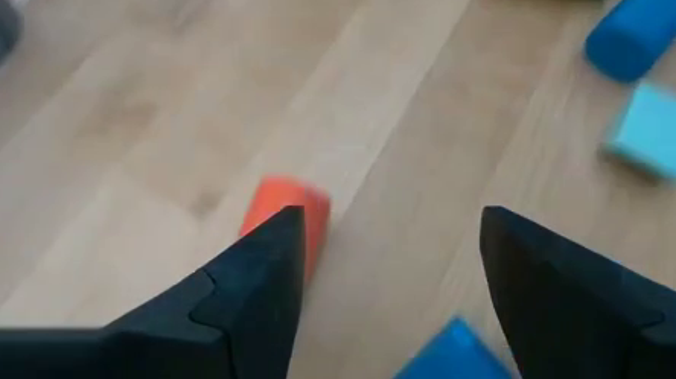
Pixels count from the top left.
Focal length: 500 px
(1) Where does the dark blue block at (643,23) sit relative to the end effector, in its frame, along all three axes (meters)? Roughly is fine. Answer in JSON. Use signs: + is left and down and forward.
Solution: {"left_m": -0.12, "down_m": -0.03, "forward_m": 0.13}
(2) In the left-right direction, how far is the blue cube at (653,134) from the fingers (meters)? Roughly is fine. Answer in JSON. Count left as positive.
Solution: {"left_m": -0.12}
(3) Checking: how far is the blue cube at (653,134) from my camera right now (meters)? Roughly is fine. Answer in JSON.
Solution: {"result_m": 0.21}
